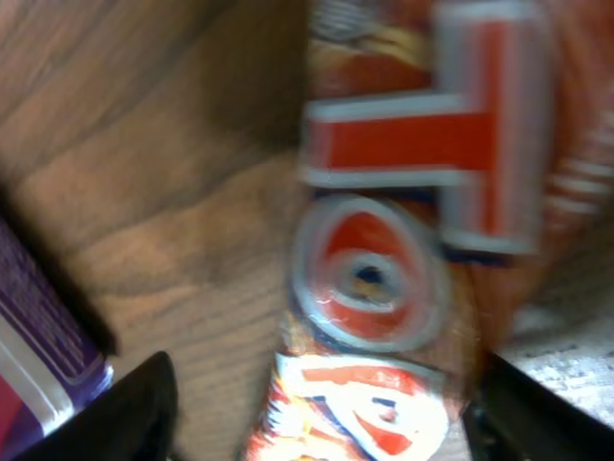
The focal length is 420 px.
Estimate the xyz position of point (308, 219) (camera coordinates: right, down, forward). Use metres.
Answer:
(0.000, -0.002, 0.078)

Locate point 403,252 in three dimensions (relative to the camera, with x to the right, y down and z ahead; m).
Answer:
(0.016, 0.004, 0.069)

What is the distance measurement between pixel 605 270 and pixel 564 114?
0.031 m

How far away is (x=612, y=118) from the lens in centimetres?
6.2

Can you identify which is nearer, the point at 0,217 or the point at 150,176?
the point at 150,176

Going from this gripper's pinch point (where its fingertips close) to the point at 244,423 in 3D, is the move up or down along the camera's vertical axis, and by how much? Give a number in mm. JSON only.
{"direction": "down", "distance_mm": 27}

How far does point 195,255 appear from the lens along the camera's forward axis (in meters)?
0.105

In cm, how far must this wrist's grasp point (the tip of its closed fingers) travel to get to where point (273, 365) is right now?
2.1

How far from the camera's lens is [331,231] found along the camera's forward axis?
2.86 inches

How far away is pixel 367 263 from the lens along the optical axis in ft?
0.234

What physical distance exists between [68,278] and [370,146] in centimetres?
10.7

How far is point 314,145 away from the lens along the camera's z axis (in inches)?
2.85

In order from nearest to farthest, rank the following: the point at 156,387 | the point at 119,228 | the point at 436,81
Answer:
the point at 436,81 → the point at 156,387 → the point at 119,228

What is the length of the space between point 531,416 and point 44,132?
120mm

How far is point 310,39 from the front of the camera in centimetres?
7.2

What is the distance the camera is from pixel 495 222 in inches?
2.61

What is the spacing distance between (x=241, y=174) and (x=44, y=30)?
0.175 feet

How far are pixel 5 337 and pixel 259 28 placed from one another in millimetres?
102

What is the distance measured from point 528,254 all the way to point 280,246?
0.050m

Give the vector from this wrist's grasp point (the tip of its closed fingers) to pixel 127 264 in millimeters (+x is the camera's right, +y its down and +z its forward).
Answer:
(-49, -25, 20)

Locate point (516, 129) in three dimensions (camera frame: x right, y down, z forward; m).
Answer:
(0.031, -0.015, 0.062)

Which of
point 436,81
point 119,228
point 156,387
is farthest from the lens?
point 119,228

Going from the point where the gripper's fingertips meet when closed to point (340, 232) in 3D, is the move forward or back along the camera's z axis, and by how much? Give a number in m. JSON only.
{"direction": "back", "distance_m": 0.023}

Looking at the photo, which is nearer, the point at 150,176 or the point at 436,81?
the point at 436,81

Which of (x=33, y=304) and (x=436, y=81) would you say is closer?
(x=436, y=81)

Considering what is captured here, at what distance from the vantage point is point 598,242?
0.238ft

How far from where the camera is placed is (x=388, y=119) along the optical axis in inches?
2.58
